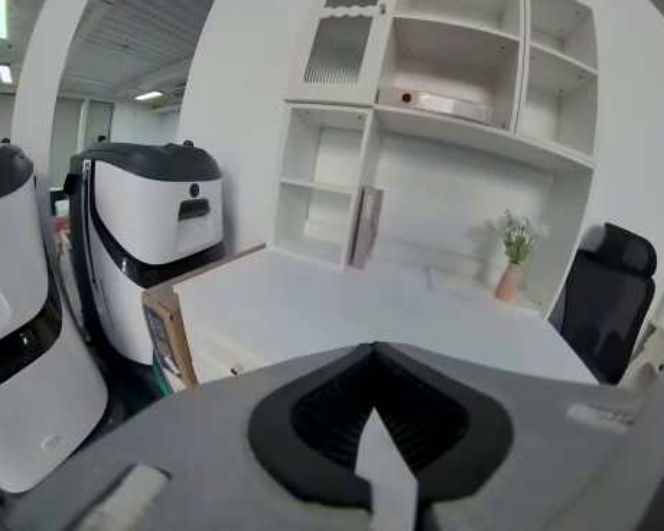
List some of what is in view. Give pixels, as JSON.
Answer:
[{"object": "cardboard box", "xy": [166, 325]}]

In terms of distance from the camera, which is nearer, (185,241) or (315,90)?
(315,90)

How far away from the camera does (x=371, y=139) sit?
594mm

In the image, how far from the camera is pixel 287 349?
390 millimetres

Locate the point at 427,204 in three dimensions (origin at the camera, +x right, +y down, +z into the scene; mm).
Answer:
(374, -240, 776)

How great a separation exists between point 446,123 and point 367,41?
0.353 meters

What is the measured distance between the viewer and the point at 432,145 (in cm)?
69.4

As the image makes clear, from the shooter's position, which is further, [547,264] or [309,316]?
[547,264]

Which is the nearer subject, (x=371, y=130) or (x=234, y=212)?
(x=371, y=130)

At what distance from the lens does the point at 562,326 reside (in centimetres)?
57.8

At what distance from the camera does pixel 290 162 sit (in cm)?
72.4

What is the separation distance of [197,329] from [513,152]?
106.2cm

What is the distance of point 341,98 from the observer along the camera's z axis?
52.9cm

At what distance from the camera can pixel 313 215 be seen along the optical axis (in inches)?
38.57

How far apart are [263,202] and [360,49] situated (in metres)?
0.777

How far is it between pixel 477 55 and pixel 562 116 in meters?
0.414

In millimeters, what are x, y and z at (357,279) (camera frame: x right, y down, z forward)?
(77, 43, 676)

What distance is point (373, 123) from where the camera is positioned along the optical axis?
561mm
